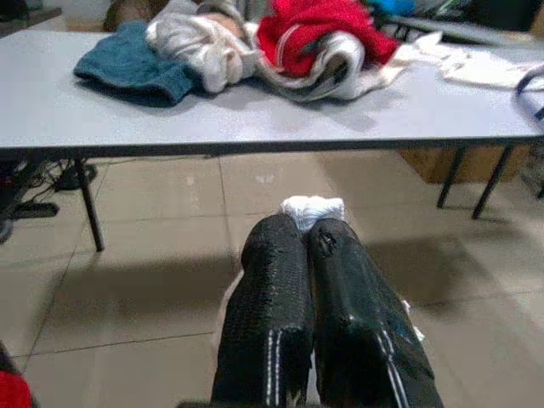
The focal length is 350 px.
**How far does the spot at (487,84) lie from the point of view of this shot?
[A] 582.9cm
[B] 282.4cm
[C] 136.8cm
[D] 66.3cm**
D

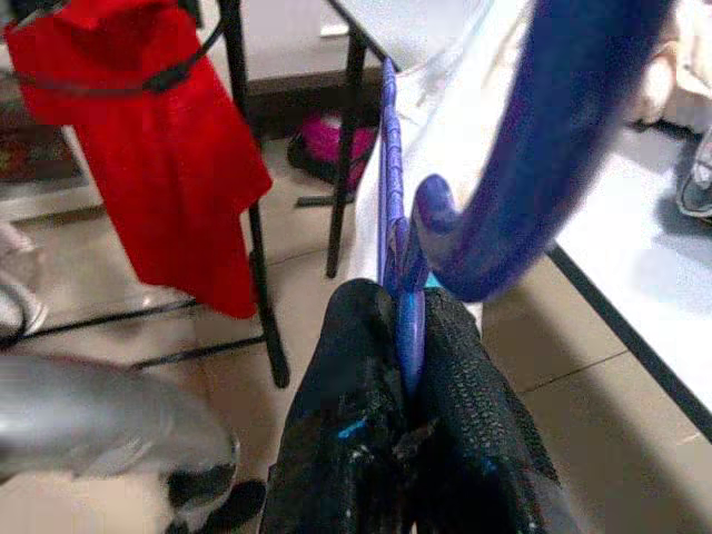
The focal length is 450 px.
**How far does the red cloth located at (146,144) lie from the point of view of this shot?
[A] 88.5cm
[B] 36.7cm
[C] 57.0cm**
C

